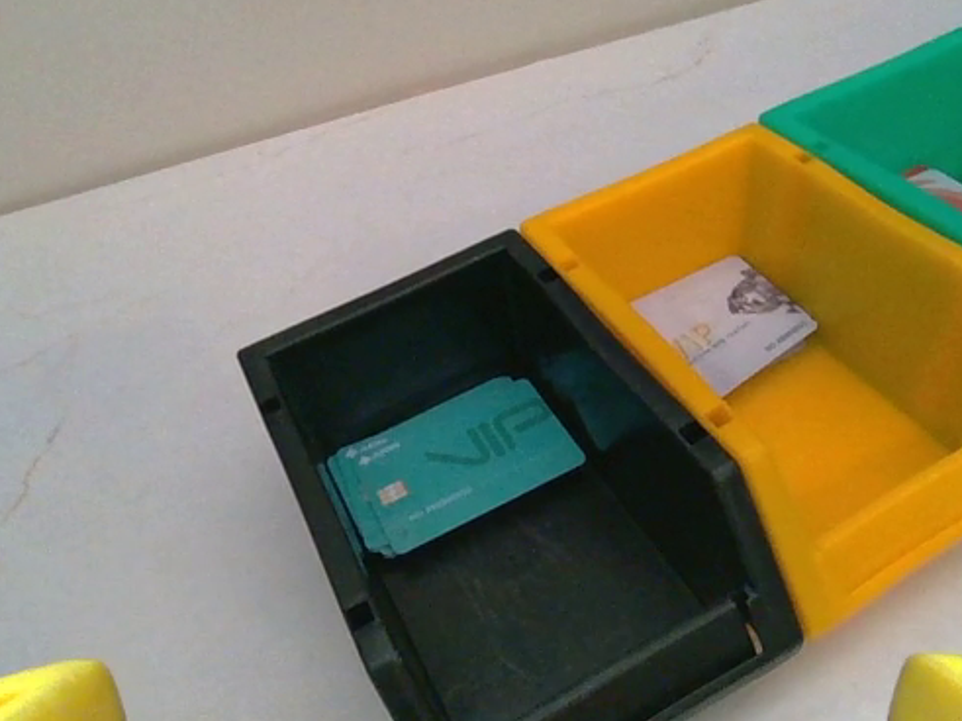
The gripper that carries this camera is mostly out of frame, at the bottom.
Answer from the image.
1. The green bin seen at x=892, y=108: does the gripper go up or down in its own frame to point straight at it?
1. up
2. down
1
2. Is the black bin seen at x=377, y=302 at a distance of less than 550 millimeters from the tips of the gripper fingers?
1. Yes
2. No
1
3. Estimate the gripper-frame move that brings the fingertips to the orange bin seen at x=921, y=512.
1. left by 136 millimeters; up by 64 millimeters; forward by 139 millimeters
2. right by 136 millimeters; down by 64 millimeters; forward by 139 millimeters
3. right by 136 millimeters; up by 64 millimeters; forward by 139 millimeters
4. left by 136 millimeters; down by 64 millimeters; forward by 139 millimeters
2
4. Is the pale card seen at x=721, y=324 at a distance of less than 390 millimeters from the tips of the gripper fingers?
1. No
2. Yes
2
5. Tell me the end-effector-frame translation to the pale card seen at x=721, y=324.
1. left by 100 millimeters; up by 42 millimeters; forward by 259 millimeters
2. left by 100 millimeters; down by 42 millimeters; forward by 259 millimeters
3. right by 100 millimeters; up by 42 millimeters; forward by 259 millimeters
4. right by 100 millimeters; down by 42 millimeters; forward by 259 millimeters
4
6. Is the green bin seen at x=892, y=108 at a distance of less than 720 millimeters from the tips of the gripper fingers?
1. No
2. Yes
2
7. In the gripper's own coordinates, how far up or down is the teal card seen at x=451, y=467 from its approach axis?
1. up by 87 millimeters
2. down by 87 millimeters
2
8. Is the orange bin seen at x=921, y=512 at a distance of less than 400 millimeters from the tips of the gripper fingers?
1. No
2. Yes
2
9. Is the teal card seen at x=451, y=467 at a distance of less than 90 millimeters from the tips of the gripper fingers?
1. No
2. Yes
1
